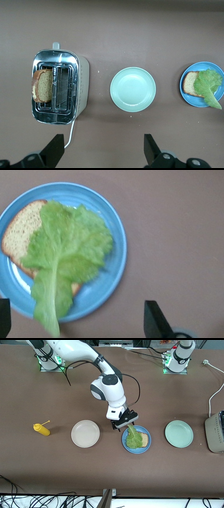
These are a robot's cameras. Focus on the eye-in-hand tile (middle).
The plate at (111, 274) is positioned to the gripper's right.
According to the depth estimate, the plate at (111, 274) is 31.6 cm from the camera.
